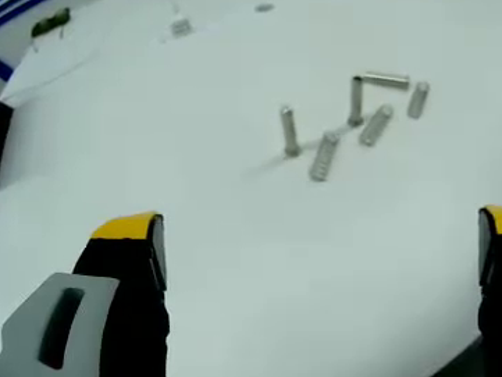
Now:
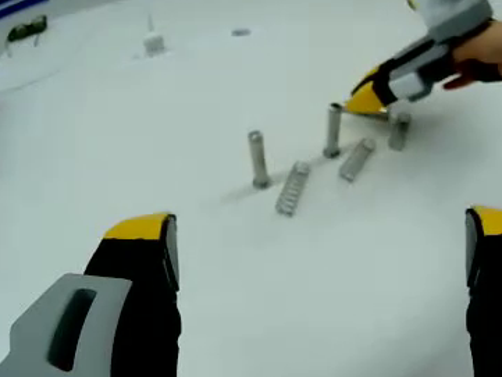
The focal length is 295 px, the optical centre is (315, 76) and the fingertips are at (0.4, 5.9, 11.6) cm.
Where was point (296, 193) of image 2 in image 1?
[327, 160]
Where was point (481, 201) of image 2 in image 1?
[497, 166]
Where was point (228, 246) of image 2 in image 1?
[264, 213]
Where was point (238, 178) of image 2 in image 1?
[269, 149]
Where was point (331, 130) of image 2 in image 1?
[354, 100]
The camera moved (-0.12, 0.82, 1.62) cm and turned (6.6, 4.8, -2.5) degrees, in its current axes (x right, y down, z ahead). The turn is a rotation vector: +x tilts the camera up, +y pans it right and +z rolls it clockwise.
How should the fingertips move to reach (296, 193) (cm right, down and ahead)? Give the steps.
Same point in image 1: (327, 160)
Lens distortion: small
Without the rotation = (327, 160) rotated by (-6.6, -4.8, 2.5) degrees = (298, 198)
Parallax in y = 198 - 193 = 5 px, too small to triangulate
Estimated depth ≈ 24.0 cm
Right of the camera ≈ -1.6 cm
Down from the camera ≈ 10.1 cm
From the fingertips = (right, down, depth) - fingertips = (-1.6, 10.1, 24.0) - (0.4, 5.9, 11.6) = (-2.0, 4.2, 12.4) cm
Would the fingertips close on that exact spot? no
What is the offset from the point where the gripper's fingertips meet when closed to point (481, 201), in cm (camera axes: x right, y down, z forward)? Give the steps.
Same point in image 1: (497, 166)
Lens distortion: too large to triangulate
Estimated depth ≈ 22.6 cm
Right of the camera ≈ 15.5 cm
Down from the camera ≈ 11.6 cm
From the fingertips = (right, down, depth) - fingertips = (15.5, 11.6, 22.6) - (0.4, 5.9, 11.6) = (15.1, 5.7, 11.0) cm
Would the fingertips close on that exact spot? no
